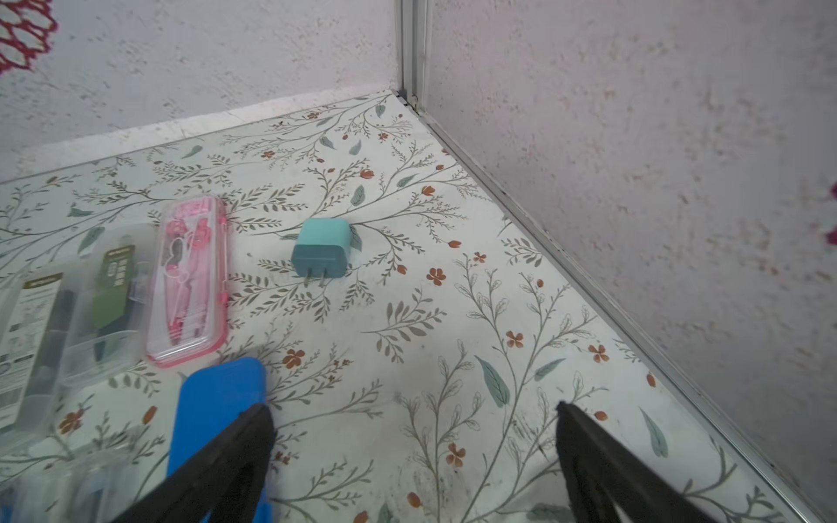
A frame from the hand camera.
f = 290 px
> Lateral shift needed to align the end effector with the label at x=114, y=276? No need to be exact.
Estimate: 24 centimetres to the left.
> How far does the TCP still need to travel forward to reach the level of the label at x=114, y=276? No need to be exact.
Estimated 14 centimetres.
> Along the direction of approach, how far does the case at x=187, y=329 lie ahead of the tips? No need to be exact.
11 centimetres ahead.
